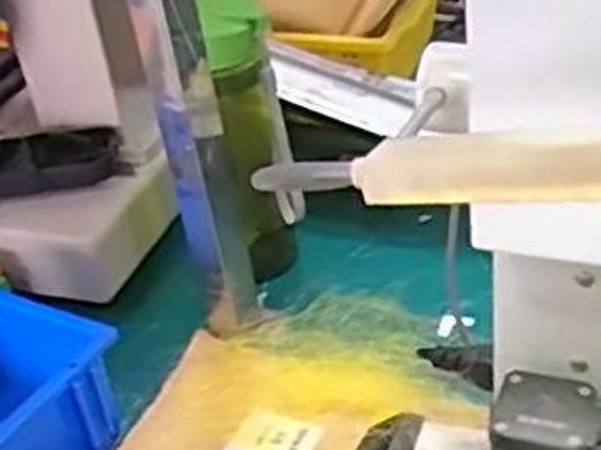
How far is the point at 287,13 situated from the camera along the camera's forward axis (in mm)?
975

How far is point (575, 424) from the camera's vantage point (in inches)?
16.97

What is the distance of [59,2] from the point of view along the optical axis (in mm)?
780

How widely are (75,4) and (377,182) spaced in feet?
1.884

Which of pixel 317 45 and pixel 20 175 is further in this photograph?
pixel 317 45

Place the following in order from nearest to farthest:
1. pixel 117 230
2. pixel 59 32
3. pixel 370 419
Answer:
pixel 370 419 < pixel 117 230 < pixel 59 32

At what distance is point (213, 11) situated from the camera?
2.135 feet

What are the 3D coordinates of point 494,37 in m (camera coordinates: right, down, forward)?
(0.070, -0.068, 0.359)

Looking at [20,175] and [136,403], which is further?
[20,175]

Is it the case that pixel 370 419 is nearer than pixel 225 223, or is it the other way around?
pixel 370 419

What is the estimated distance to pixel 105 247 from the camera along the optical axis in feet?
2.335

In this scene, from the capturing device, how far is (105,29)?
2.695 ft

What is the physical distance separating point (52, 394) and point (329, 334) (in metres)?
0.200

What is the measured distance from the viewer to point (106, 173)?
0.766 metres

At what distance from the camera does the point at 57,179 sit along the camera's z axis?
0.750m

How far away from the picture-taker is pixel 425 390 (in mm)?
616

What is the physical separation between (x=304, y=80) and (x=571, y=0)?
20.14 inches

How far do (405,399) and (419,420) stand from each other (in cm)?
2.1

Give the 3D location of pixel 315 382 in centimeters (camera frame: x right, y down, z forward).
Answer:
(1.0, 10.0, 63.0)

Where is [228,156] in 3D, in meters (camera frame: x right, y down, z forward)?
(-0.053, -0.051, 0.746)

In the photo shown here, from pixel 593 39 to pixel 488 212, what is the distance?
0.081 metres

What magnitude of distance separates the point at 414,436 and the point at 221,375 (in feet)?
0.453

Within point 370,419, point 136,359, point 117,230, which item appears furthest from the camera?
point 117,230
